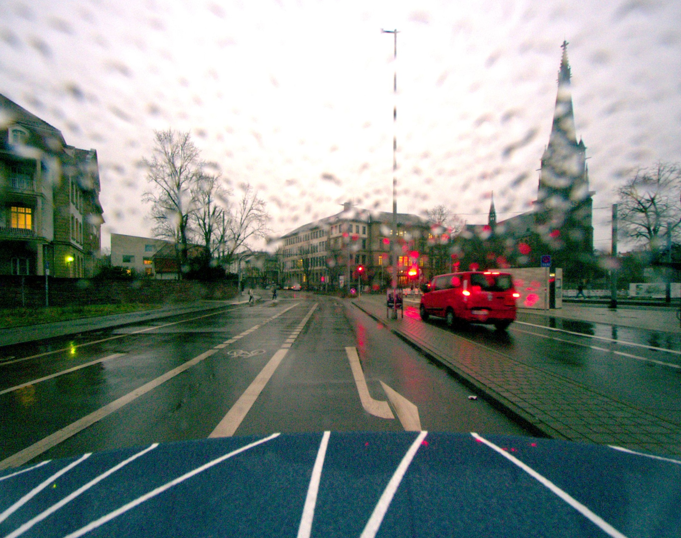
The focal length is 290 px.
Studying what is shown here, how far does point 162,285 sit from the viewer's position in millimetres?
27261

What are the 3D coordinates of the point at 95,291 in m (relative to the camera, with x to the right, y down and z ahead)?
(-20.14, 1.82, 22.66)

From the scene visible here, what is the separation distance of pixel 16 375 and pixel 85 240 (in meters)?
45.8

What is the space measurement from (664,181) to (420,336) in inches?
2469

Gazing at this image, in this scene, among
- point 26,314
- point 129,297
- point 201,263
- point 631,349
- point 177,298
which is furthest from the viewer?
point 201,263

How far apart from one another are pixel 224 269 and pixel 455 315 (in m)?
29.0

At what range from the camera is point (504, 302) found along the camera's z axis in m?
8.79

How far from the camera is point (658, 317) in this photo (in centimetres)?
1541

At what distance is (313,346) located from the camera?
313 inches

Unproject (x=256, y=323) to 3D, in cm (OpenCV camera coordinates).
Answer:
(-400, 259, 1333)

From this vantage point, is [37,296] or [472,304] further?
[37,296]

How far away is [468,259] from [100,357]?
228ft

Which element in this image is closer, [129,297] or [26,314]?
[26,314]

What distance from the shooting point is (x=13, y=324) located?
11152 mm

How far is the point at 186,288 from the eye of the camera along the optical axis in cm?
2977

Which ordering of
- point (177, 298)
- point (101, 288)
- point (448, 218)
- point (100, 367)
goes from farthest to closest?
point (448, 218), point (177, 298), point (101, 288), point (100, 367)

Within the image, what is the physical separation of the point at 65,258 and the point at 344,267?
56970 mm

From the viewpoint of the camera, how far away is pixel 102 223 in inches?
2387

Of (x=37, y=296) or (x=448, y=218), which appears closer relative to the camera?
(x=37, y=296)

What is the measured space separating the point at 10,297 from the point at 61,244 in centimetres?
1366

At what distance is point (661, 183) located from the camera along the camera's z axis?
146 ft

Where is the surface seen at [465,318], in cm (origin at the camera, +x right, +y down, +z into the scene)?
(392, 157, 911)

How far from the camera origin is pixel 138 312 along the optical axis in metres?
17.0
